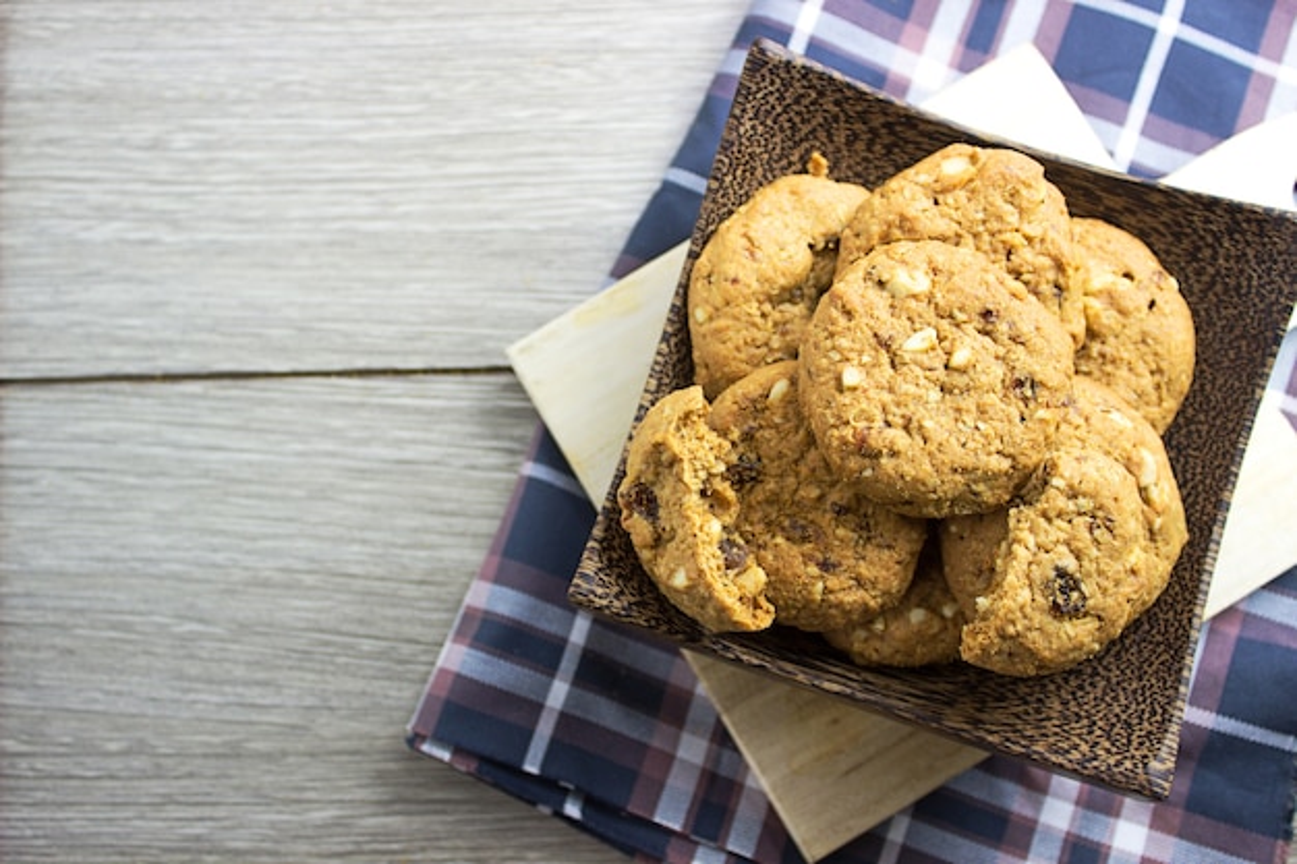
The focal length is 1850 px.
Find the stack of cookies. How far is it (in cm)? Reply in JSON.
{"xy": [920, 419], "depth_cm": 38.4}
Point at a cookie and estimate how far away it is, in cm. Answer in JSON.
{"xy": [1070, 543], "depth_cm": 39.2}
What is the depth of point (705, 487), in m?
0.400
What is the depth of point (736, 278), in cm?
41.5
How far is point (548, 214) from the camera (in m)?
0.529
